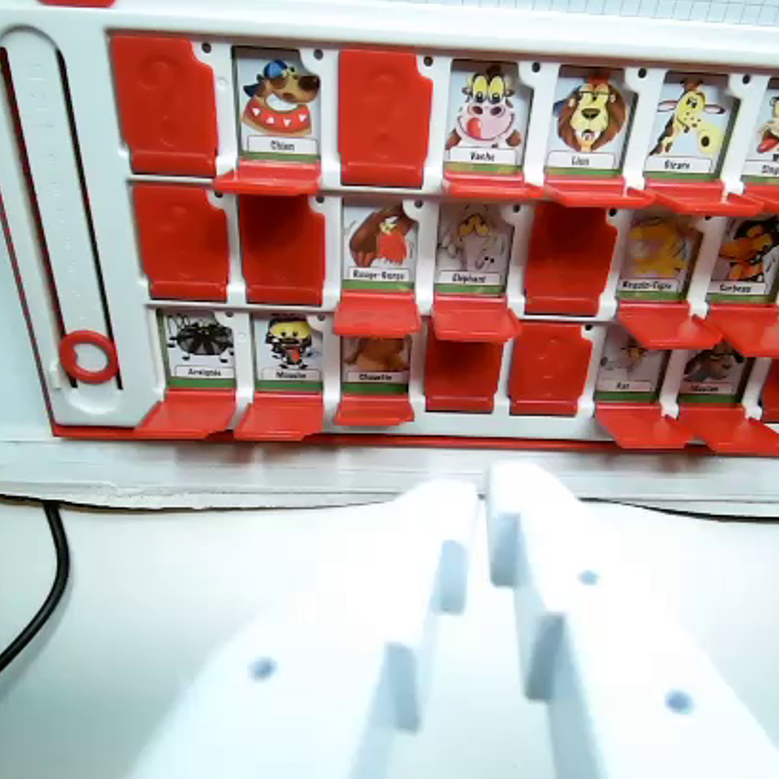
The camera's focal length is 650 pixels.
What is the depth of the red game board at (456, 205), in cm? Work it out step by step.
Actual size ≈ 13.5 cm
Endpoints: (451, 443), (460, 44)
Size in the image = √((460 - 451)² + (443 - 44)²) = 399 px
Depth = focal length · actual size / size in the image = 650 · 13.5 / 399 = 22.0 cm
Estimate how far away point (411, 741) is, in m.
0.240
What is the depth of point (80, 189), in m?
0.207
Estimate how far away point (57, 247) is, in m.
0.216
